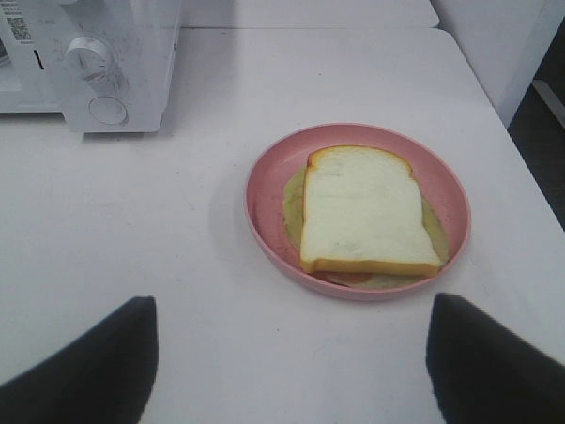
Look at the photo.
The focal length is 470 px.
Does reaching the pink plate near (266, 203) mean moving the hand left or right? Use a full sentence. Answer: In this image, the pink plate near (266, 203) sits on the gripper's left.
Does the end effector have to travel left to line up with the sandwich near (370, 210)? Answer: No.
